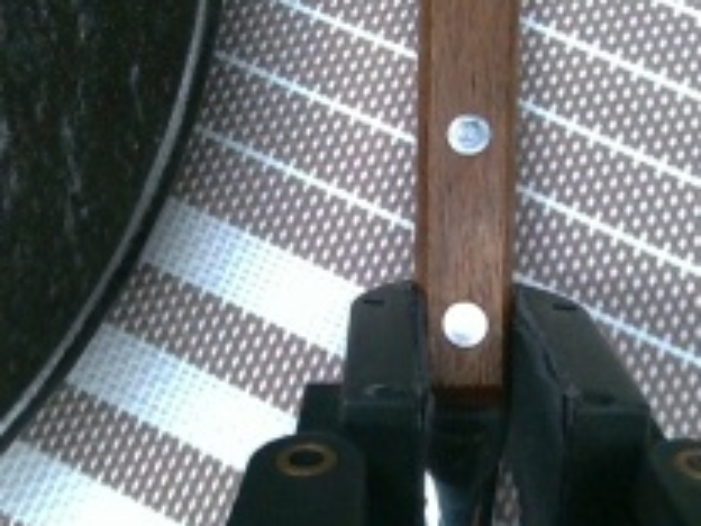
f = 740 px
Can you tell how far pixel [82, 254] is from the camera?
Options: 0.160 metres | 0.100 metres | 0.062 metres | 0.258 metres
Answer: 0.100 metres
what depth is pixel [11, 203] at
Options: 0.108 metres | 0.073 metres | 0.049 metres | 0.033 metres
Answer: 0.108 metres
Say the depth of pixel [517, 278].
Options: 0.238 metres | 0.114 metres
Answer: 0.114 metres
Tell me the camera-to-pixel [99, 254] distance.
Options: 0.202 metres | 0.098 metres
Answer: 0.098 metres
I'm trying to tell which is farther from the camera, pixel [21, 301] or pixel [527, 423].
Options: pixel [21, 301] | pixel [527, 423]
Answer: pixel [21, 301]
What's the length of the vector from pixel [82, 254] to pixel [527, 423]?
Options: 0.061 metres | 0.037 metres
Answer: 0.061 metres
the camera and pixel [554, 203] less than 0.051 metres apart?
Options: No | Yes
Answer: No
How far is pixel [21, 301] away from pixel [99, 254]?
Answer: 0.014 metres
